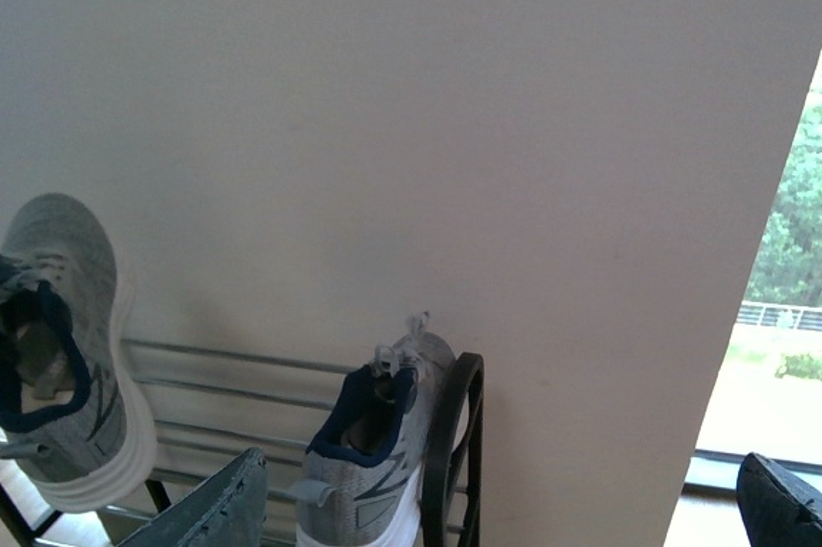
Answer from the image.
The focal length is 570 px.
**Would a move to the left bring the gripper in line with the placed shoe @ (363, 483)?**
yes

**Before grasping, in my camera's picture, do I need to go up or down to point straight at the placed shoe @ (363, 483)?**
Head down to aim at the placed shoe @ (363, 483).

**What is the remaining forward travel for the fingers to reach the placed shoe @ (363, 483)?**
About 20.7 cm along the axis.

